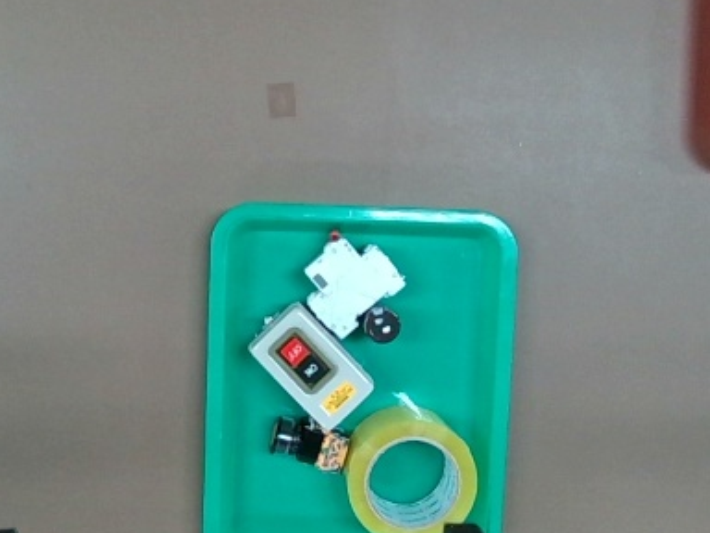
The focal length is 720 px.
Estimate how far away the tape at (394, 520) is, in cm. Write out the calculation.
Real span ~ 10.8 cm
Edges: (356, 513), (458, 437)
Span in the image = sqrt((458 - 356)**2 + (513 - 437)**2) = 127 px
Distance = focal length * real span / span in the image = 720 * 10.8 / 127 = 61.2 cm
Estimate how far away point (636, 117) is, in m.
0.631
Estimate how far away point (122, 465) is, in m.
0.651
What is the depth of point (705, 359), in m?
0.649
